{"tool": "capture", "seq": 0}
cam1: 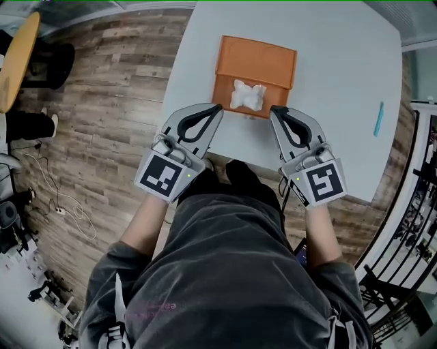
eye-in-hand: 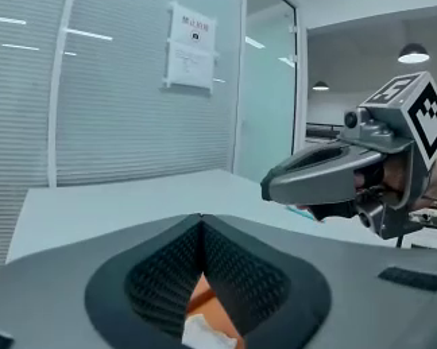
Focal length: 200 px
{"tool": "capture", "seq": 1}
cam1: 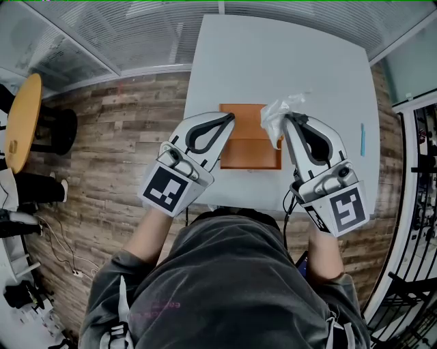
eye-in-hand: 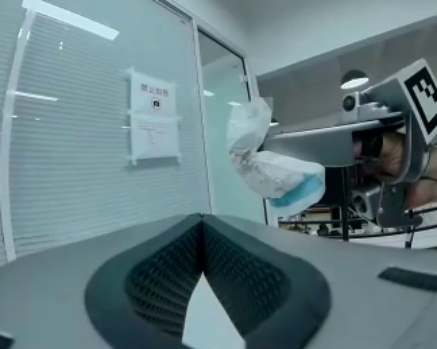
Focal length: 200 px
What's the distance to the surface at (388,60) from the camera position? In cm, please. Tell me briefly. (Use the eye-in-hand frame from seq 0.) 378 centimetres, roughly.
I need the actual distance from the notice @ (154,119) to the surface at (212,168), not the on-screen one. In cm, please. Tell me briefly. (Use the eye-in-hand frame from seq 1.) Close to 59 centimetres.
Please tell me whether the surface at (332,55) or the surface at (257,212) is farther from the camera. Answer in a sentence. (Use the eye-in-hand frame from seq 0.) My answer is the surface at (332,55).
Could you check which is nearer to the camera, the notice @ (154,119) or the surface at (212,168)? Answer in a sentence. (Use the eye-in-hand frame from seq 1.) The notice @ (154,119) sits closer.
